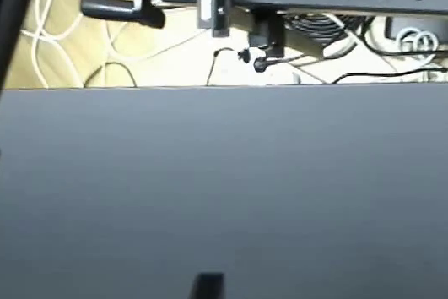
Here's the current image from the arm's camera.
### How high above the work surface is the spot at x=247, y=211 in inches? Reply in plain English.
Relative to the work surface, the height of the spot at x=247, y=211 is 0.0 inches.

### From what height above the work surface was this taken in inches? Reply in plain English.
The lens's height over the work surface is 20.2 inches.

